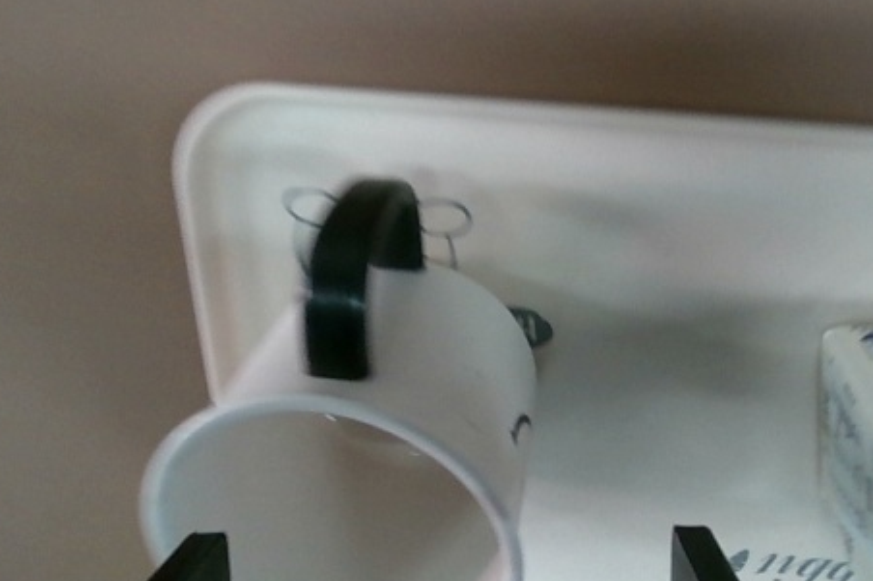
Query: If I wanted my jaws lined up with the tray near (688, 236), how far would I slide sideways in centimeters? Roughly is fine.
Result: right: 7 cm
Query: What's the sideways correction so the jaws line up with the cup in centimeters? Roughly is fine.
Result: left: 4 cm
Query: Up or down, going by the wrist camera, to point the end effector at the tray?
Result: up
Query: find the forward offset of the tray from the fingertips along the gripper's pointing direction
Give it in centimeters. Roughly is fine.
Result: approximately 7 cm
